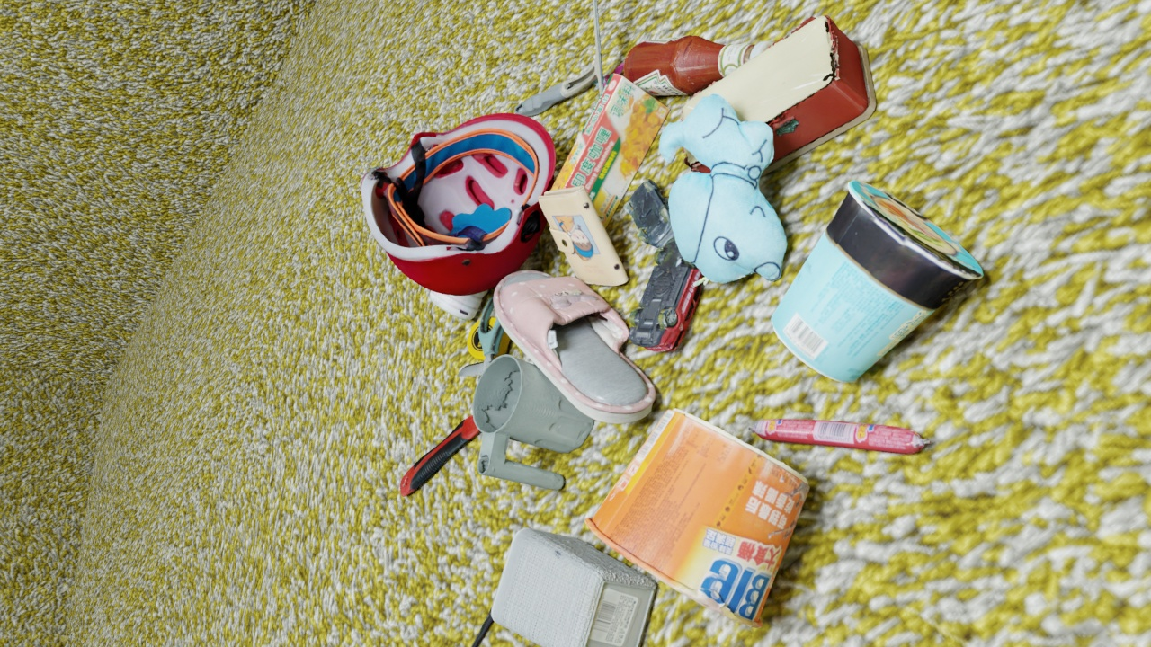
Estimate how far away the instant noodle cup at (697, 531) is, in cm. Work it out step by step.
Edge pixels: (613, 485), (776, 575)
Real span ≈ 14.1 cm
Span in pixels = √((776 − 613)² + (575 − 485)²) = 186 px
Focal length ≈ 830 px
Depth = focal length × real span ÷ span in pixels = 830 × 14.1 ÷ 186 = 62.9 cm
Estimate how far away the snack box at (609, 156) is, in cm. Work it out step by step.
Edge pixels: (661, 102), (599, 218)
Real span ≈ 14.8 cm
Span in pixels = √((661 − 599)² + (218 − 102)²) = 132 px
Depth = focal length × real span ÷ span in pixels = 830 × 14.8 ÷ 132 = 93.1 cm
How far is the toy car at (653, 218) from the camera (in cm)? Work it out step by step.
Edge pixels: (637, 188), (666, 244)
Real span ≈ 6.7 cm
Span in pixels = √((666 − 637)² + (244 − 188)²) = 63 px
Depth = focal length × real span ÷ span in pixels = 830 × 6.7 ÷ 63 = 88.3 cm
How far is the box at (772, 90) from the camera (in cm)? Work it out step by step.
Edge pixels: (680, 117), (830, 18)
Real span ≈ 16.5 cm
Span in pixels = √((830 − 680)² + (117 − 18)²) = 180 px
Depth = focal length × real span ÷ span in pixels = 830 × 16.5 ÷ 180 = 76.1 cm
